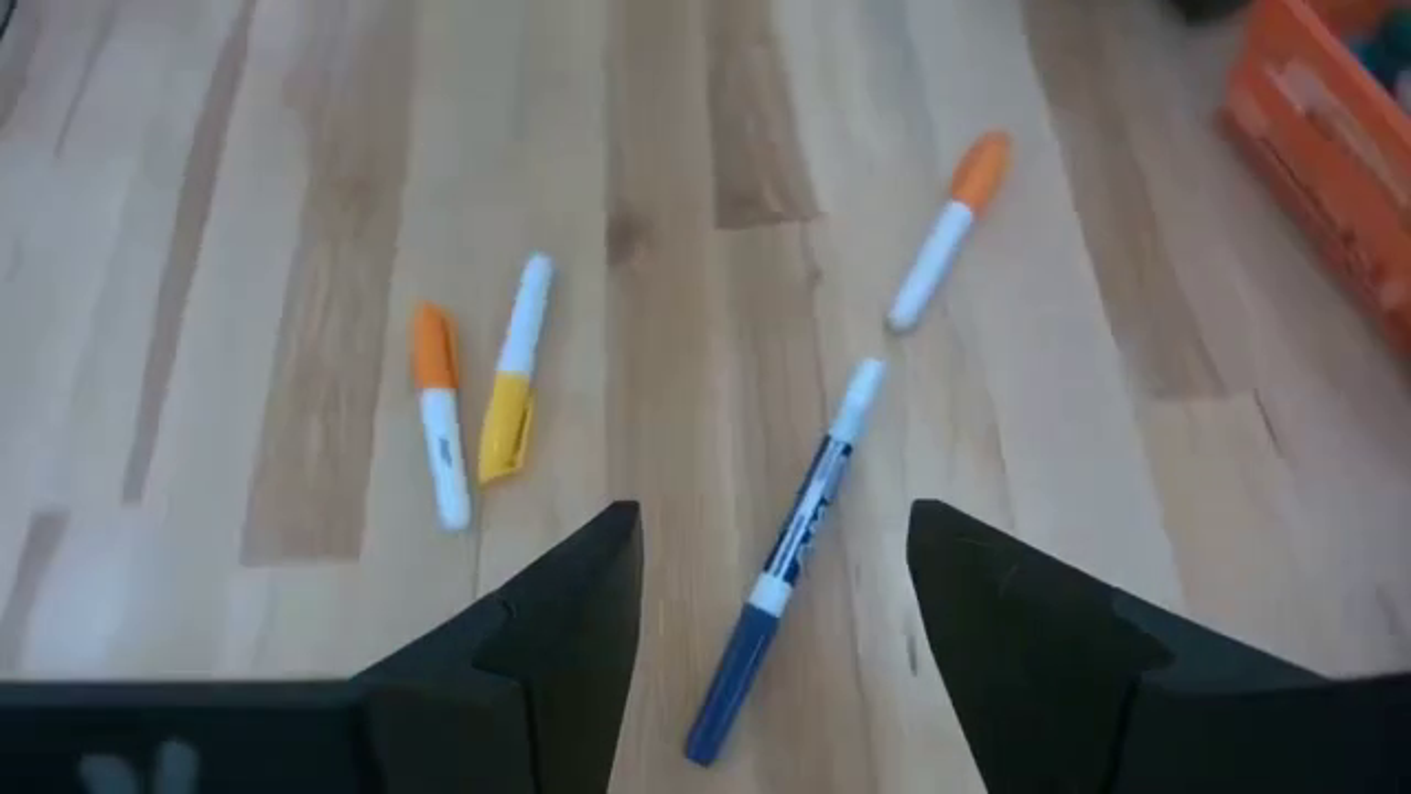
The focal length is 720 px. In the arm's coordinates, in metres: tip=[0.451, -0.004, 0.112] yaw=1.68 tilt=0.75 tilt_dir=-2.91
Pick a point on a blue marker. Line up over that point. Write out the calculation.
Blue marker: pixel (785, 561)
Spot straight below the gripper: (784, 603)
Gap right in the picture ≈ 0.000 m
Gap up in the picture ≈ 0.012 m
Picture right, in the arm's axes = (cos(yaw), sin(yaw)) = (cos(1.68), sin(1.68)) = (-0.109, 0.994)
Picture up, in the arm's axes = (-sin(yaw), cos(yaw)) = (-0.994, -0.109)
Move = gap right * picture right + gap up * picture up = 0.000 * (-0.109, 0.994) + 0.012 * (-0.994, -0.109) = (-0.012, -0.001) m
Target = tip + move = (0.451, -0.004) + (-0.012, -0.001) = (0.439, -0.005) m
Distance to move = sqrt((-0.012)^2 + (-0.001)^2) = 0.012 m
Lined up before the move (within 0.02 m)? 0.012 < 0.02, so yes
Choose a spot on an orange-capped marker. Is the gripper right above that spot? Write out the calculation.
Orange-capped marker: pixel (944, 228)
Spot straight below the gripper: (784, 603)
Gap right in the picture ≈ 0.060 m
Gap up in the picture ≈ 0.126 m
Picture right, in the arm's axes = (cos(yaw), sin(yaw)) = (cos(1.68), sin(1.68)) = (-0.109, 0.994)
Picture up, in the arm's axes = (-sin(yaw), cos(yaw)) = (-0.994, -0.109)
Move = gap right * picture right + gap up * picture up = 0.060 * (-0.109, 0.994) + 0.126 * (-0.994, -0.109) = (-0.132, 0.046) m
Target = tip + move = (0.451, -0.004) + (-0.132, 0.046) = (0.319, 0.042) m
Distance to move = sqrt((-0.132)^2 + 0.046^2) = 0.140 m
Lined up (within 0.02 m)? 0.140 >= 0.02, so no
